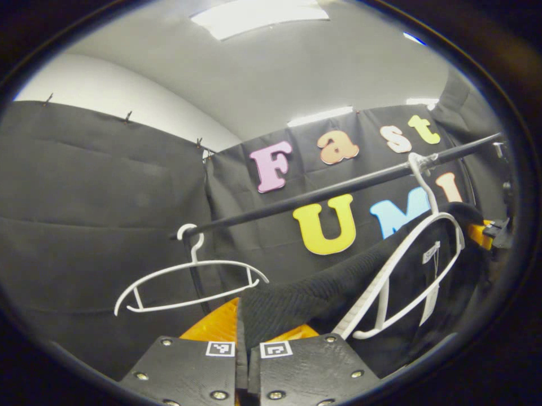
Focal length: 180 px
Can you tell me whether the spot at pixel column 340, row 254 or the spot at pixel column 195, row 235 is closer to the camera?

the spot at pixel column 195, row 235

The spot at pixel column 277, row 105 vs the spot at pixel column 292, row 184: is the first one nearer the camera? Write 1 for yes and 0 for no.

0

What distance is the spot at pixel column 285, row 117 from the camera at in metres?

2.487 metres

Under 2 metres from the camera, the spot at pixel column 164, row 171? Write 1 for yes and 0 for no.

1

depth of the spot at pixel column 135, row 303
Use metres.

0.468 metres

